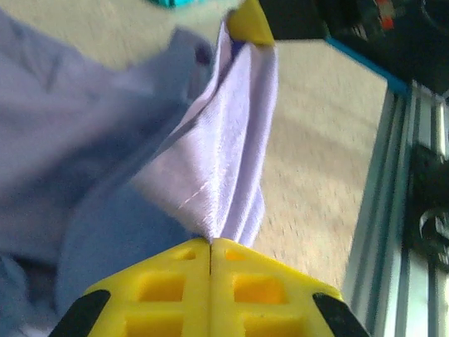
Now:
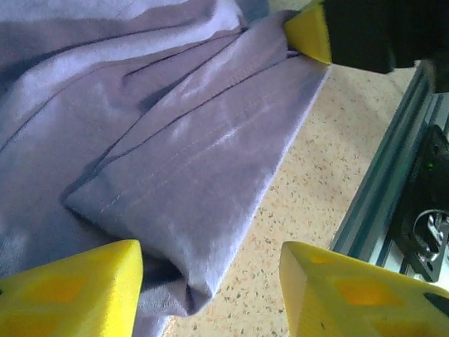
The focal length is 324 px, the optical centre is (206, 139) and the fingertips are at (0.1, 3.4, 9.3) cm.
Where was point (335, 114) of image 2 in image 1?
[315, 160]
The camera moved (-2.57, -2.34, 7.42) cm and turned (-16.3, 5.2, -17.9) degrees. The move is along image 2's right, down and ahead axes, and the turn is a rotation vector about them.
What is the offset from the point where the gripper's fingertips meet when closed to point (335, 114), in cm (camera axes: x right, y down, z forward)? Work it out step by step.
Match in image 1: (315, 160)
Lens distortion: small
Corrected for the turn = (315, 160) rotated by (16.3, -5.2, 17.9) degrees = (287, 97)
Disparity in x = 287 − 335 = -48 px
Pixels from centre = 287 − 206 = 81 px
Depth = (focal length × move right − pixels from centre × move ahead) ÷ disparity = (324 × (-2.57) − 81 × 7.42) ÷ (-48) = (-832.68 − 601.02) ÷ (-48) = -1433.7 ÷ (-48) = 29.9 cm
Right of the camera = (x − centre x) × depth ÷ focal length = (335 − 206) × 29.9 ÷ 324 = 11.9 cm
Down from the camera = (y − centre y) × depth ÷ focal length = (114 − 139) × 29.9 ÷ 324 = -2.3 cm
From the fingertips = (right, down, depth) − fingertips = (11.9, -2.3, 29.9) − (0.1, 3.4, 9.3) = (11.8, -5.7, 20.6) cm
Between the fingers? no
